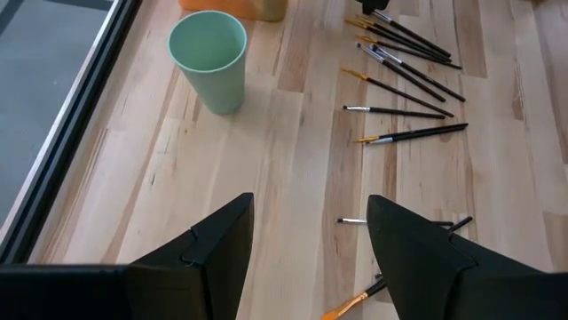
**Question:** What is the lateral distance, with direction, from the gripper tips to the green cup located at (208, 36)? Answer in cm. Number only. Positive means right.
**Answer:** -10.2

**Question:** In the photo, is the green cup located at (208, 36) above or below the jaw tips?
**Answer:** above

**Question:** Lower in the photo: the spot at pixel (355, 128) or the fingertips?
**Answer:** the fingertips

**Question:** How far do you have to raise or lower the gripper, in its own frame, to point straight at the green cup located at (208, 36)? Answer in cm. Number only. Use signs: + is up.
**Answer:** 8.0

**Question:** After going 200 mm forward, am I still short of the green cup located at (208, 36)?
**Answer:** yes

